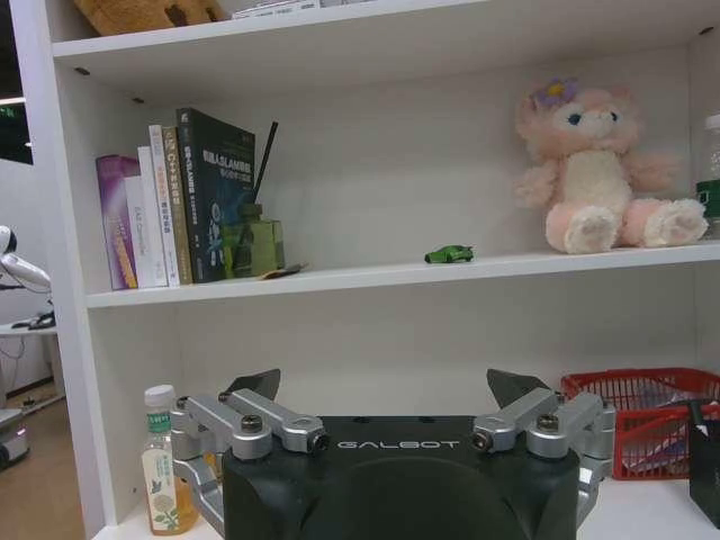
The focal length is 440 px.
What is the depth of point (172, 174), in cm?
65.2
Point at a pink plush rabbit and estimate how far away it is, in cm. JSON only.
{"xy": [596, 169], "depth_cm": 65.0}
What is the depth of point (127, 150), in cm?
74.9
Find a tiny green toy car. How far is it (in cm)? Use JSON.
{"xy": [449, 254], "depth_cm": 62.8}
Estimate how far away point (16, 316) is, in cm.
376.6
